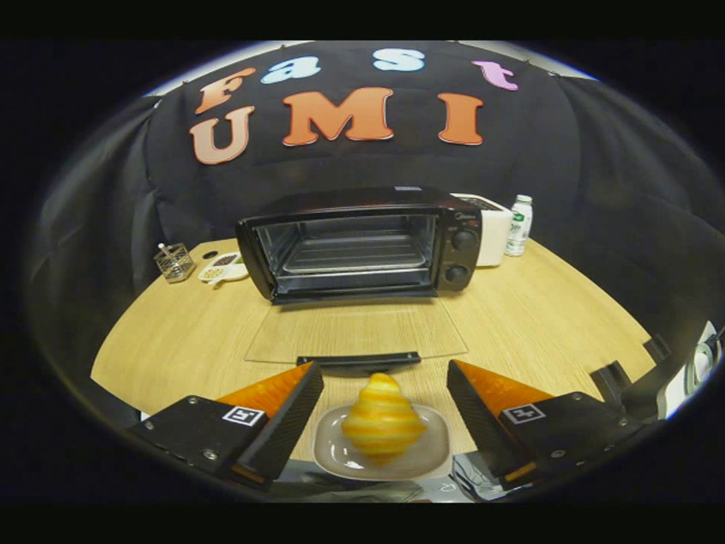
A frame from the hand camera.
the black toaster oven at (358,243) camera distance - 47 cm.
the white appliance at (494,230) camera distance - 36 cm.
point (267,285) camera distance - 35 cm.
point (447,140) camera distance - 60 cm.
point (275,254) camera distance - 36 cm.
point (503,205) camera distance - 69 cm.
